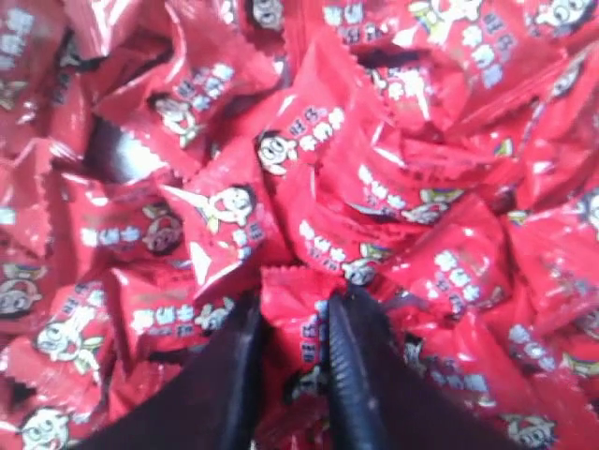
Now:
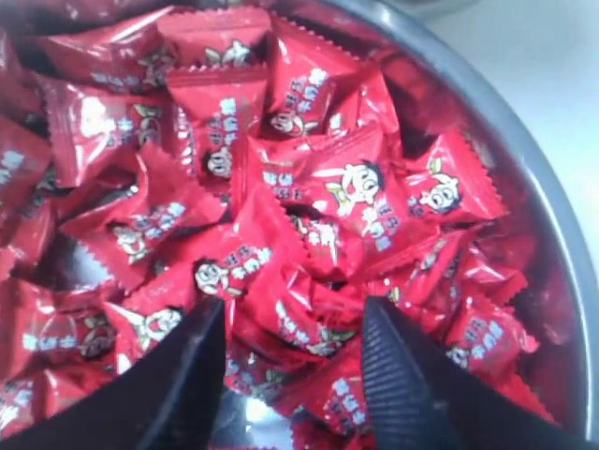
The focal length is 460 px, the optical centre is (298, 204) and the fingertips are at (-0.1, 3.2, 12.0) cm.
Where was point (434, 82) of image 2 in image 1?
out of view
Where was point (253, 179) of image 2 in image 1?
[312, 24]
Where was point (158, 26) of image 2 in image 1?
out of view
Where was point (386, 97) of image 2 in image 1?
out of view
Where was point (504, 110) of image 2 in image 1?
out of view
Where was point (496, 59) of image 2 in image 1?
out of view
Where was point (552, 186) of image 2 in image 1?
out of view
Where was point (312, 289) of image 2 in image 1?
[403, 144]
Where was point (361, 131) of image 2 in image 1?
out of view
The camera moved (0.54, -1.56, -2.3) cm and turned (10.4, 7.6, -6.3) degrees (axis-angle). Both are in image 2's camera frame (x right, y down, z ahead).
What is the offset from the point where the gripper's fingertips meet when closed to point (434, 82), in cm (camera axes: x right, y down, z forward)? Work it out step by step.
Same point in image 1: out of view, so can't triangulate
Depth by eye ≈ 13.3 cm
Right of the camera = (x - centre x) * depth / focal length = (434 - 298) * 13.3 / 460 = 3.9 cm
Down from the camera = (y - centre y) * depth / focal length = (82 - 204) * 13.3 / 460 = -3.5 cm
From the fingertips = (right, down, depth) - fingertips = (3.9, -3.5, 13.3) - (-0.1, 3.2, 12.0) = (4.0, -6.7, 1.3) cm
Between the fingers? no
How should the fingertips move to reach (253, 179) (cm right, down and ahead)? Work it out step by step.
Same point in image 1: (312, 24)
Lens distortion: small
Corrected for the turn = (312, 24) rotated by (-10.4, -7.6, 6.3) degrees = (266, 114)
Parallax in y = 114 - 179 = -65 px
Pixels from centre = 114 - 204 = -90 px
Depth = (focal length * move down - pixels from centre * move ahead) / parallax = (460 * (-1.56) - (-90) * (-2.3)) / (-65) = (-717.6 - 207) / (-65) = -924.6 / (-65) = 14.2 cm
Right of the camera = (x - centre x) * depth / focal length = (253 - 298) * 14.2 / 460 = -1.4 cm
Down from the camera = (y - centre y) * depth / focal length = (179 - 204) * 14.2 / 460 = -0.8 cm
From the fingertips = (right, down, depth) - fingertips = (-1.4, -0.8, 14.2) - (-0.1, 3.2, 12.0) = (-1.3, -4.0, 2.2) cm
Between the fingers? no
